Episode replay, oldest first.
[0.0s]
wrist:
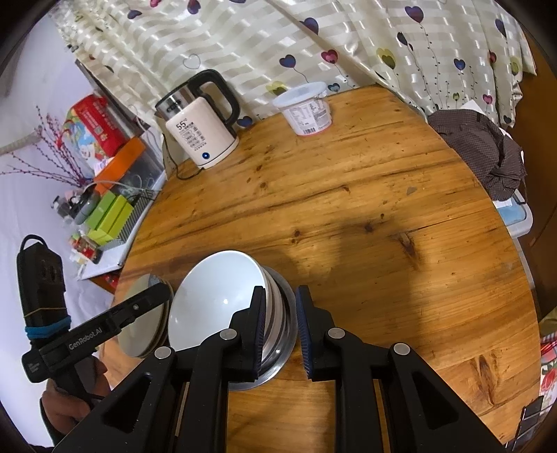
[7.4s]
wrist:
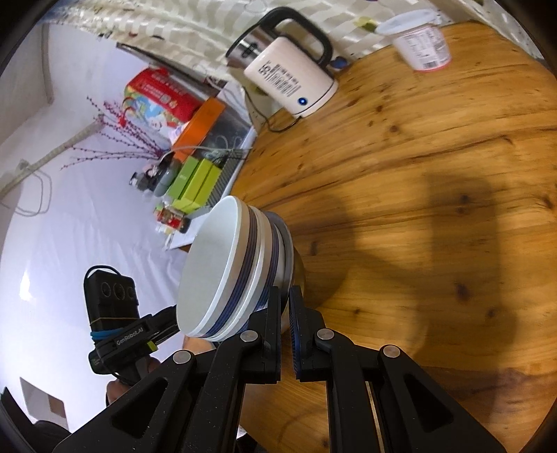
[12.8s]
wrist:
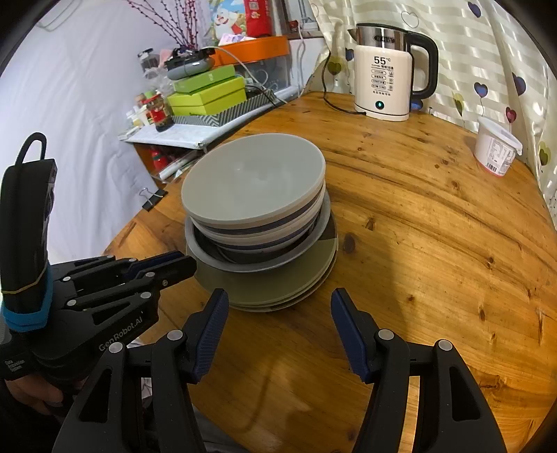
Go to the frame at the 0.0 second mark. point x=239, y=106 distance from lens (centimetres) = 47
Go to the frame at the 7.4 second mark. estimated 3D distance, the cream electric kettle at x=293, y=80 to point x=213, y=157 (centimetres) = 43
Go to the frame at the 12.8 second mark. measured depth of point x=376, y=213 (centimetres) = 23
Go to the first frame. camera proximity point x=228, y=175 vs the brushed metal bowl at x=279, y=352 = brushed metal bowl at x=279, y=352
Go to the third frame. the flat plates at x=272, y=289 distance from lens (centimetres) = 16
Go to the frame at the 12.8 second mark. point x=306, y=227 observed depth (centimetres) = 14
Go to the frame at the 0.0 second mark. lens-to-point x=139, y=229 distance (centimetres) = 55
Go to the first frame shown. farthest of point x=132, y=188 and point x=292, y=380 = point x=132, y=188
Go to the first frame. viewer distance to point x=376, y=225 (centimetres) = 22
